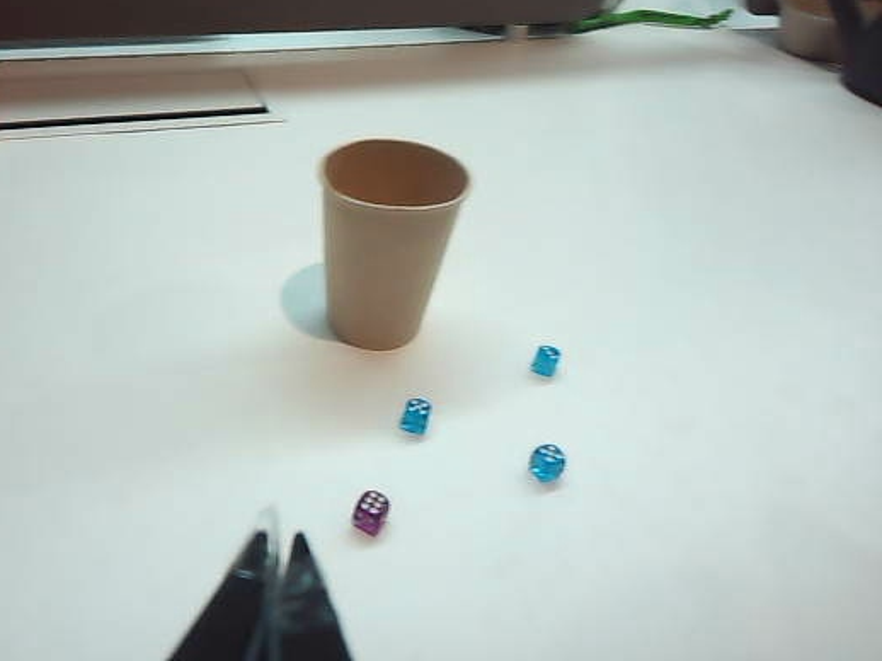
need width of the paper cup at [389, 244]
No need to be exact. Write numbers in words.
six centimetres
From where the camera stands, is the purple dice at [372, 513] or the paper cup at [389, 244] closer?
the purple dice
Check the length of the paper cup at [389, 244]. No need to be exact. Write numbers in words.
eleven centimetres
